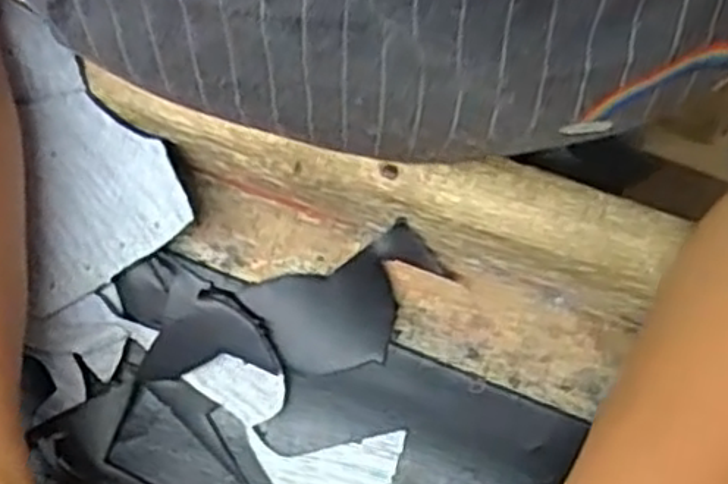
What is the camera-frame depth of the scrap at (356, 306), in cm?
42.3
